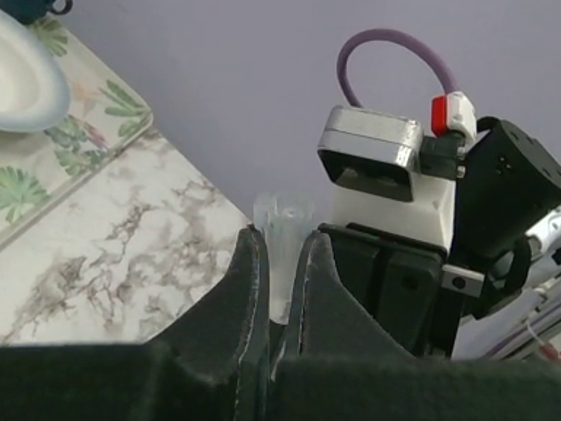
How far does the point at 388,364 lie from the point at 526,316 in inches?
35.96

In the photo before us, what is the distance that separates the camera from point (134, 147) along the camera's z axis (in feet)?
2.52

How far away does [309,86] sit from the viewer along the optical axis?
2.684 ft

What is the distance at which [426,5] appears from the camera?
749 mm

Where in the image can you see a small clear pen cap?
[283,213]

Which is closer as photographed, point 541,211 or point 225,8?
point 541,211

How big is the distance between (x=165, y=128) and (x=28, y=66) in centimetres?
26.4

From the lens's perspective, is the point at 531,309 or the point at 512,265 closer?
the point at 512,265

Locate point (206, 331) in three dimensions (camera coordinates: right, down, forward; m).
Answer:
(-0.011, 0.017, 0.085)

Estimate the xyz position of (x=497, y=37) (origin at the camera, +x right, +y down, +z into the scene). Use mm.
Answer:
(297, -237, 748)

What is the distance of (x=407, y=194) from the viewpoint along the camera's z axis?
250mm

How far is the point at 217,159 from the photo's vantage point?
889mm

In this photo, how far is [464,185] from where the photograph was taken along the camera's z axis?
31.5 cm

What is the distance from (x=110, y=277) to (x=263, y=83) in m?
0.38

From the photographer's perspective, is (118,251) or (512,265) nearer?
(512,265)

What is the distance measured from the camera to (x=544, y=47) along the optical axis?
742 millimetres

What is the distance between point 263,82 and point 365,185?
60.0 cm

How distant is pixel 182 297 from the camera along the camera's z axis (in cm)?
64.4
